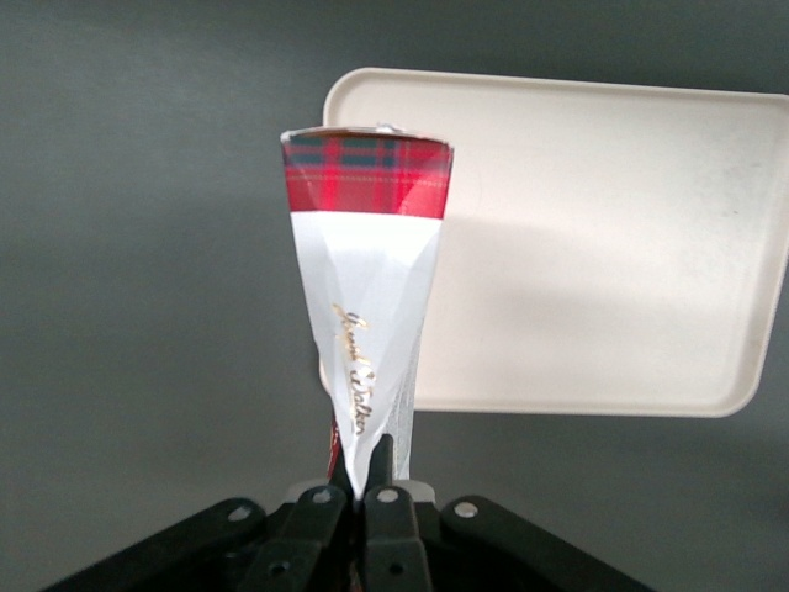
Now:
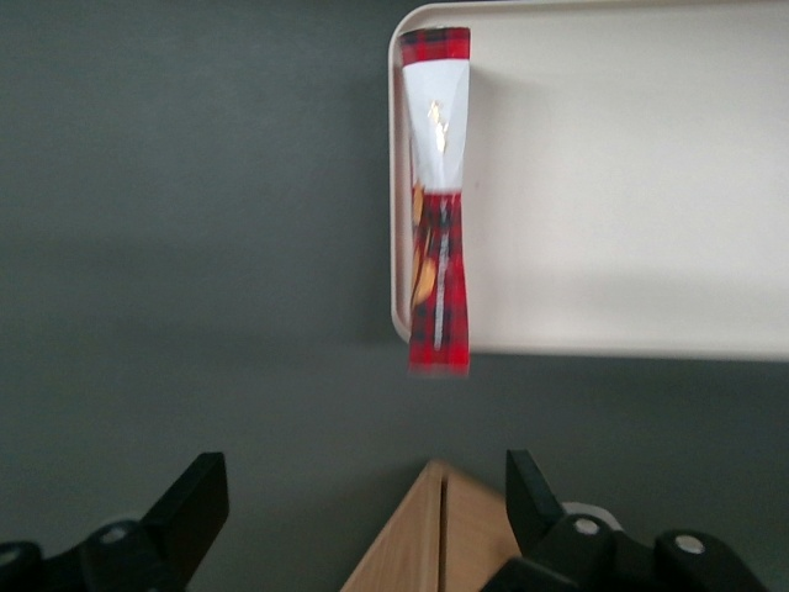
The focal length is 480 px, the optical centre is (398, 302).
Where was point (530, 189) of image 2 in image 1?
[462, 253]
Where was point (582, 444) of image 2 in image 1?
[508, 505]
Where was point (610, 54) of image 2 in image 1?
[539, 130]
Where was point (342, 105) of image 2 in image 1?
[270, 158]
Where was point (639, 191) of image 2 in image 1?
[564, 261]
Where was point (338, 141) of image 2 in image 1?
[265, 194]
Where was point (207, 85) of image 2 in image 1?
[120, 126]
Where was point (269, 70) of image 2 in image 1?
[191, 116]
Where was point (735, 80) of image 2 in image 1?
[648, 164]
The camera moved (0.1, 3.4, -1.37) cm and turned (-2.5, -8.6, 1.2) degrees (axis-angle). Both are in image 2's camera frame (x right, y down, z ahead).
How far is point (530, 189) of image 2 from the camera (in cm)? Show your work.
Match in image 1: (462, 253)
Lens distortion: small
Without the rotation = (462, 253) rotated by (2.5, 8.6, -1.2) degrees = (537, 228)
Shift in y = 228 − 189 = 39 px
Pixels from centre = 228 − 302 = -74 px
Depth = (focal length × move down − pixels from centre × move ahead) ÷ shift = (480 × 3.4 − (-74) × (-1.37)) ÷ 39 = (1632 − 101.38) ÷ 39 = 1530.62 ÷ 39 = 39.2 cm
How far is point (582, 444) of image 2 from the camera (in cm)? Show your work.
Match in image 1: (508, 505)
Lens distortion: small
Without the rotation = (508, 505) rotated by (2.5, 8.6, -1.2) degrees = (589, 487)
Shift in y = 487 − 444 = 43 px
Pixels from centre = 487 − 302 = 185 px
Depth = (focal length × move down − pixels from centre × move ahead) ÷ shift = (480 × 3.4 − 185 × (-1.37)) ÷ 43 = (1632 − (-253.45)) ÷ 43 = 1885.45 ÷ 43 = 43.8 cm
